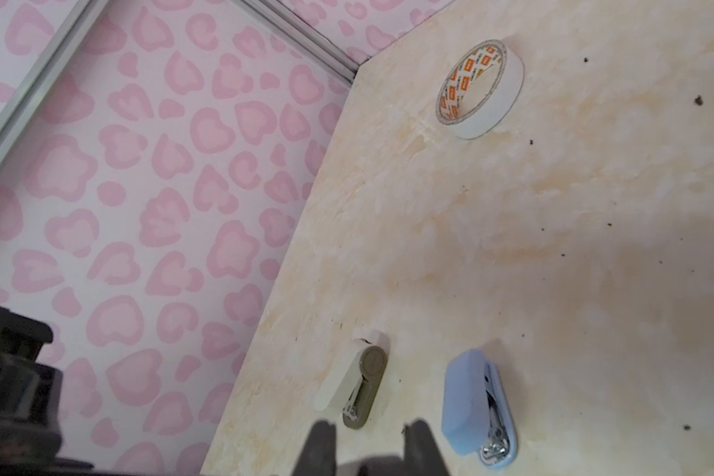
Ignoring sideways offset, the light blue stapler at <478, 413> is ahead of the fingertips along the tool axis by 12 centimetres.
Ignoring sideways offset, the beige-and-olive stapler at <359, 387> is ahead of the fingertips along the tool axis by 21 centimetres.
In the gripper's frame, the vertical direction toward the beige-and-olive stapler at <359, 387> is down.
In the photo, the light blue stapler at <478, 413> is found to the right of the gripper.
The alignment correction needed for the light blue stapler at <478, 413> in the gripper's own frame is 7 centimetres to the right and 14 centimetres down.
